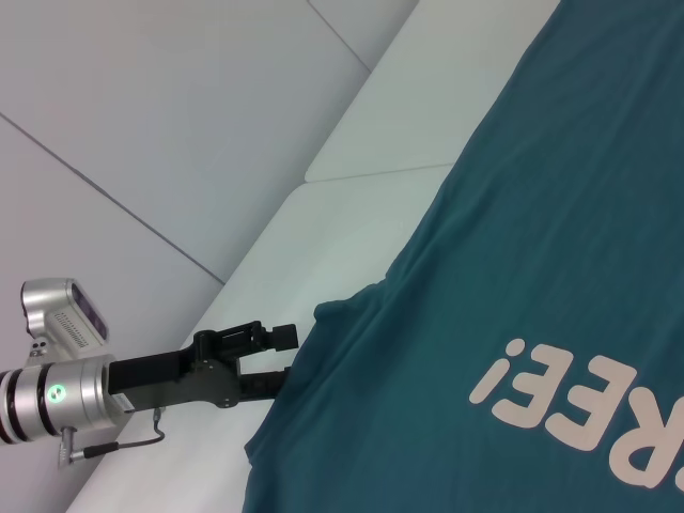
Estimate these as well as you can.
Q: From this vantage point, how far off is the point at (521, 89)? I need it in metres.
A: 0.602 metres.
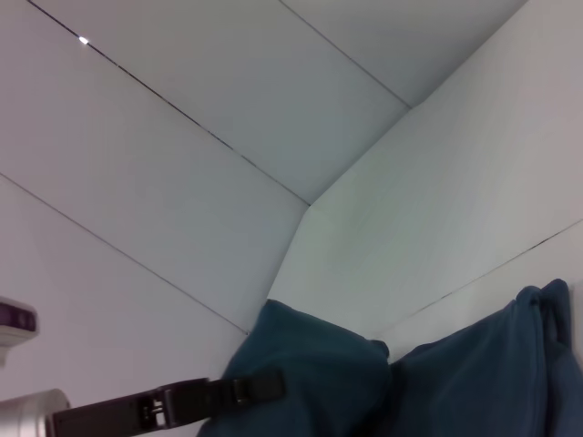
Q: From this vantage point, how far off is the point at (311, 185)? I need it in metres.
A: 1.297 metres.
